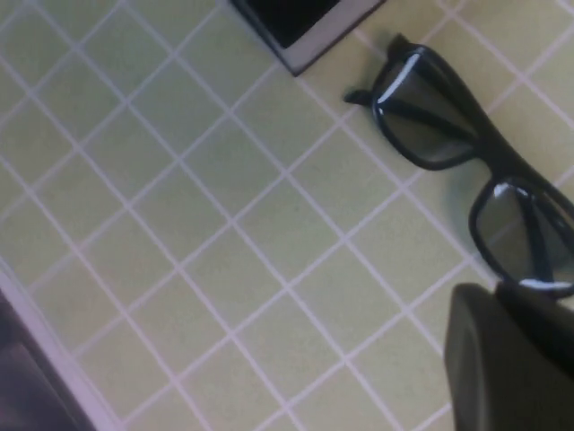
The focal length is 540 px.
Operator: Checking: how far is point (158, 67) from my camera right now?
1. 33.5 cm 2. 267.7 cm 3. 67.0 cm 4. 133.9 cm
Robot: 1. 33.5 cm
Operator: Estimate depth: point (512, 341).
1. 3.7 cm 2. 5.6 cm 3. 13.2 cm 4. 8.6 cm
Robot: 4. 8.6 cm
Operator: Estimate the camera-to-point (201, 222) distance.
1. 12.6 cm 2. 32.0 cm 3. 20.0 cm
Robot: 2. 32.0 cm
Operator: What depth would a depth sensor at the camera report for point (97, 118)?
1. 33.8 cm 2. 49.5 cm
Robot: 1. 33.8 cm
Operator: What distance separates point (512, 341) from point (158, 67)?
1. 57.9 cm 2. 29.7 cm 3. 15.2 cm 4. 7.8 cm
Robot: 2. 29.7 cm
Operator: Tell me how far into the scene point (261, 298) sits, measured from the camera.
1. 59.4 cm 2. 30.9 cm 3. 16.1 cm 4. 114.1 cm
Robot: 2. 30.9 cm
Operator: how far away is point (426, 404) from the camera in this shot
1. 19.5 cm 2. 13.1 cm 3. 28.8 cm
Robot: 3. 28.8 cm
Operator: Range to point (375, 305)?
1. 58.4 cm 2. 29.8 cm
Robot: 2. 29.8 cm
